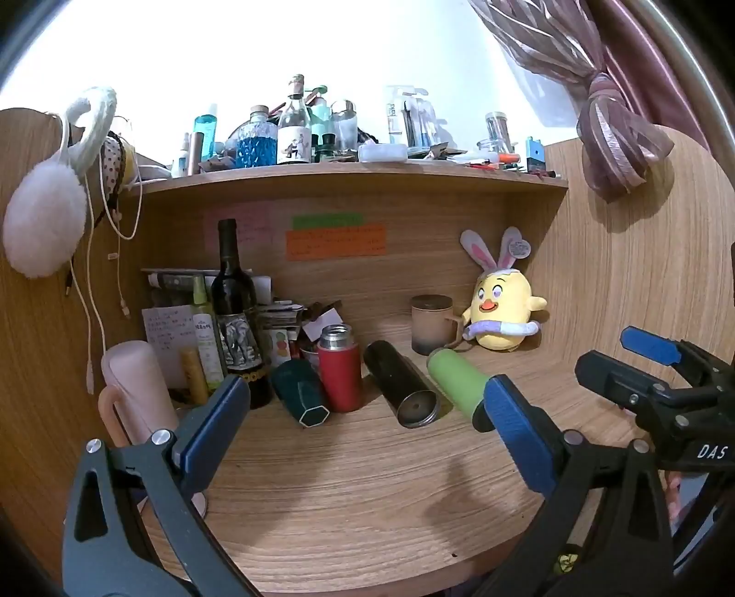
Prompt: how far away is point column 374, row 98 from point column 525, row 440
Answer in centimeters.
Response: 67.9 cm.

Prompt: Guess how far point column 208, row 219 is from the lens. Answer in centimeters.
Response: 50.5 cm.

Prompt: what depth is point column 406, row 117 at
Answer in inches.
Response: 19.5 in.

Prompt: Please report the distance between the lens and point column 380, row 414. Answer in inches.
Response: 15.6 in.

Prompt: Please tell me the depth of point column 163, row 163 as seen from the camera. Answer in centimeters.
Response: 46.3 cm.

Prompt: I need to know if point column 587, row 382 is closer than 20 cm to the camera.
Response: Yes.

